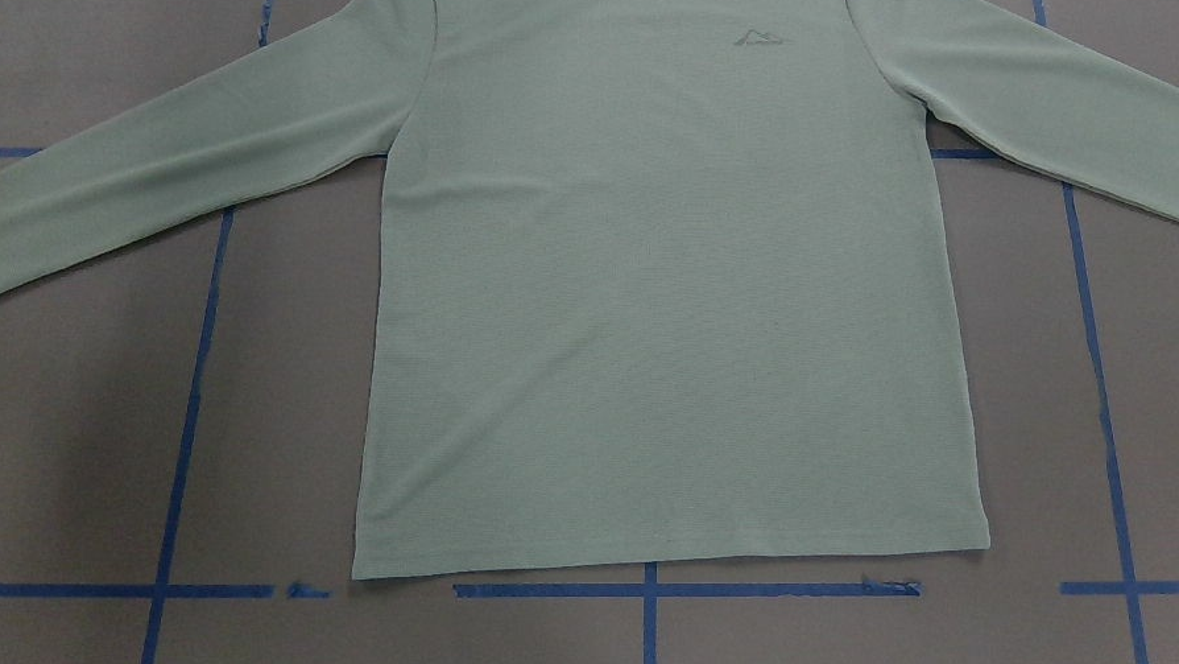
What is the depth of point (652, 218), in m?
0.869
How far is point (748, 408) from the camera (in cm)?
80.9
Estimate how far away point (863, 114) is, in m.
0.914
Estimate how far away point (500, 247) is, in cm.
85.8
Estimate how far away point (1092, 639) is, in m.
0.748
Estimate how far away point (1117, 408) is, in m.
0.817
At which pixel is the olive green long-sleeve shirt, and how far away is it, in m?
(661, 275), 0.850 m
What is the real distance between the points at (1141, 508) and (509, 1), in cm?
76.5
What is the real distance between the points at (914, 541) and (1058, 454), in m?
0.151
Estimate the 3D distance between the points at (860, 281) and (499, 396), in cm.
34.3
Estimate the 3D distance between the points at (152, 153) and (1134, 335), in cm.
94.0
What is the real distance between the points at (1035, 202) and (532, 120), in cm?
49.5
